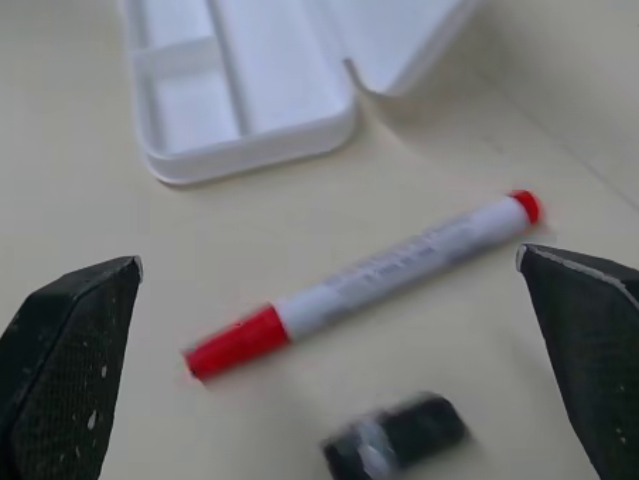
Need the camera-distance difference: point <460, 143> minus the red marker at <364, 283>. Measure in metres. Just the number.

0.043

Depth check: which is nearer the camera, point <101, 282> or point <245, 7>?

point <101, 282>

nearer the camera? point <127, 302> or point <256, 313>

point <127, 302>

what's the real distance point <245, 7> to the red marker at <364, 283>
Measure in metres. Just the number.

0.161

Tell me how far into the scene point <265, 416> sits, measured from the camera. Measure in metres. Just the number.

0.175

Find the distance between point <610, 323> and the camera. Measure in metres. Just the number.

0.079

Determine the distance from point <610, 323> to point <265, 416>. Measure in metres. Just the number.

0.120

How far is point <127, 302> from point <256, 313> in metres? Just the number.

0.087

